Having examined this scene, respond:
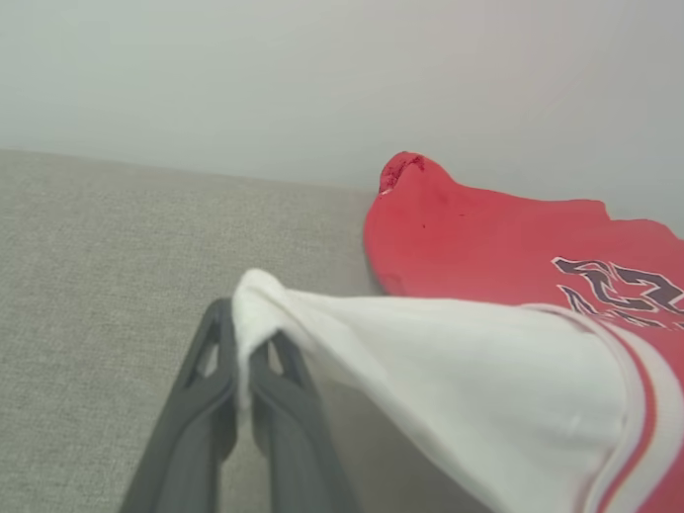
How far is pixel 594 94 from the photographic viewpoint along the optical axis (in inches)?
23.09

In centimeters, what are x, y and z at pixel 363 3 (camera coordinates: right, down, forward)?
(2.0, -25.5, 50.4)

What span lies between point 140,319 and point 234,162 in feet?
1.228

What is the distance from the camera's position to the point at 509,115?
1.934 ft

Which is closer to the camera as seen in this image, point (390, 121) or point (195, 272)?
point (195, 272)

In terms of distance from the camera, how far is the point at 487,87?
569 millimetres

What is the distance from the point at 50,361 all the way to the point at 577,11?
1.895 ft

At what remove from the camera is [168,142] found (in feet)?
1.852

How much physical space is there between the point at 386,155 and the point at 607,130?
254mm

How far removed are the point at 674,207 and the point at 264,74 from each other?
0.550m

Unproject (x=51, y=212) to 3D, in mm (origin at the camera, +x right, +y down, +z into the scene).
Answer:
(-200, -32, 311)

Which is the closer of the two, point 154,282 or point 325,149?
point 154,282

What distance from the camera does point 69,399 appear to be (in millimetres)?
196

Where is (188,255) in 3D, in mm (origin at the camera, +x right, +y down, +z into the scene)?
(-98, -1, 299)

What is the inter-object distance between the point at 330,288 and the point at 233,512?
0.486 ft

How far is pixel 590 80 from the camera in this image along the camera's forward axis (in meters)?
0.577

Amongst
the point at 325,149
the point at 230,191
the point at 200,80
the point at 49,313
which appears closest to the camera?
the point at 49,313

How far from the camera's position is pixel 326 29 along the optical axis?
514mm

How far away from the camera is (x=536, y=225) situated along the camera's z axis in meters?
0.433

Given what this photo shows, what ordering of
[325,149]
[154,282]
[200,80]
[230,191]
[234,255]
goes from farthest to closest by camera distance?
[325,149] → [200,80] → [230,191] → [234,255] → [154,282]

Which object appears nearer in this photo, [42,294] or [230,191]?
[42,294]

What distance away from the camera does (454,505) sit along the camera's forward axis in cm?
20.5

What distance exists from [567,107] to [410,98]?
0.586ft
